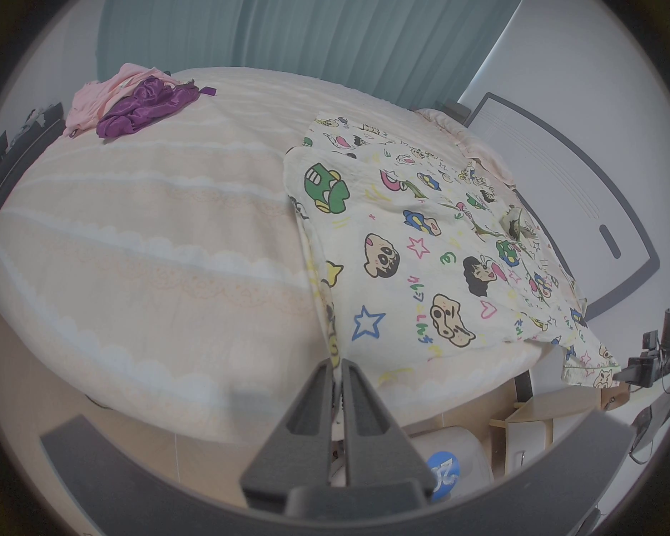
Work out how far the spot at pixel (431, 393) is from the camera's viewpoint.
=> 10.9 cm
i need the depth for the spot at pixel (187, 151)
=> 15.9 cm
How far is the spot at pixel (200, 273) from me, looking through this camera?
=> 10.2 cm
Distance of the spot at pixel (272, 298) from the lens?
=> 10.7 cm
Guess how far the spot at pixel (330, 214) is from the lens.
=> 14.6 cm
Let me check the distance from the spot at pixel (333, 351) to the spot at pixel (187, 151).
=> 25.9 cm
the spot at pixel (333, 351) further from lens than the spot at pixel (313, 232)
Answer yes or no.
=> no
